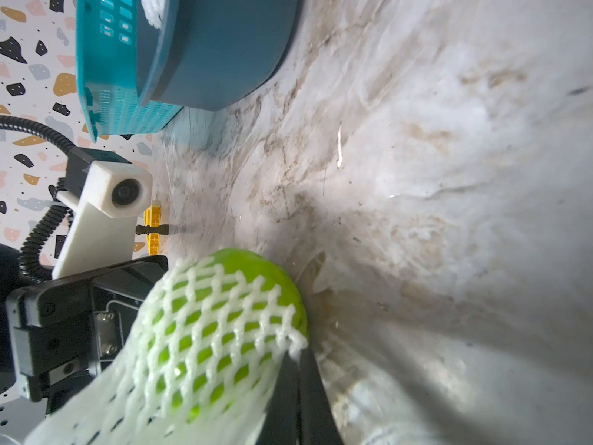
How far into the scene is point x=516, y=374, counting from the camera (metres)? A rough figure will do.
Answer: roughly 0.06 m
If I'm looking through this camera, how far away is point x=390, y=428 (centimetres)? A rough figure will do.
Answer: roughly 9 cm
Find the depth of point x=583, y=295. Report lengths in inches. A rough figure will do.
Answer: roughly 2 in
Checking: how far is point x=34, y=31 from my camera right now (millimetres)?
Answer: roughly 519 mm
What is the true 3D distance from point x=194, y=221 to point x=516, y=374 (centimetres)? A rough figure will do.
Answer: roughly 30 cm
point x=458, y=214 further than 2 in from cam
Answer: yes
